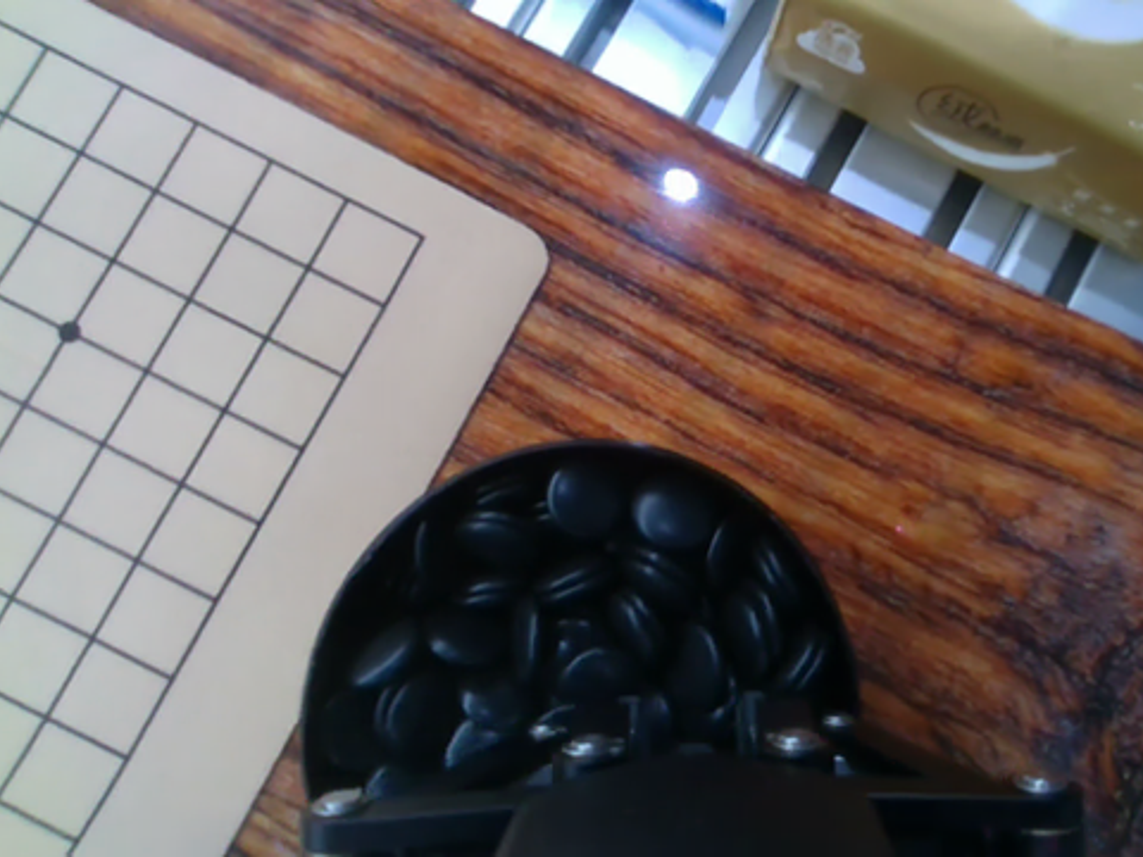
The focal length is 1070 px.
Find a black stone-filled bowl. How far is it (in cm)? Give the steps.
Position in the image: (586, 579)
Endpoints: (320, 635), (818, 572)
Size in the image = √((818 − 320)² + (635 − 572)²) = 502 px
Real size ≈ 11.7 cm
Distance from the camera = focal length × real size / size in the image = 1070 × 11.7 / 502 = 24.9 cm
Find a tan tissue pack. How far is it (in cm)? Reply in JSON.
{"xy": [1098, 103], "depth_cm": 27.4}
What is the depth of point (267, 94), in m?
0.310
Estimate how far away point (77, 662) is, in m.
0.284
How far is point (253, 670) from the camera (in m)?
0.288
